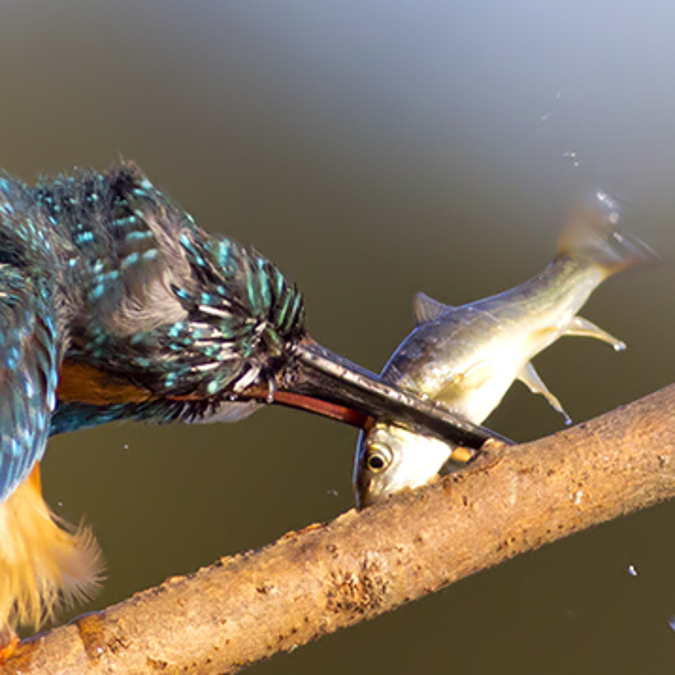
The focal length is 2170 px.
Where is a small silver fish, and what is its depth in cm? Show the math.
Location: (494, 347)
Opposite edges: (355, 483), (619, 223)
Size in the image = √((619 - 355)² + (483 - 223)²) = 371 px
Physical size ≈ 6.0 cm
Distance from the camera = focal length × physical size / size in the image = 2170 × 6.0 / 371 = 35.1 cm
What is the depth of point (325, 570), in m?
0.305
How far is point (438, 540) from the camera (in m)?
0.307
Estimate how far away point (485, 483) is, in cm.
30.9
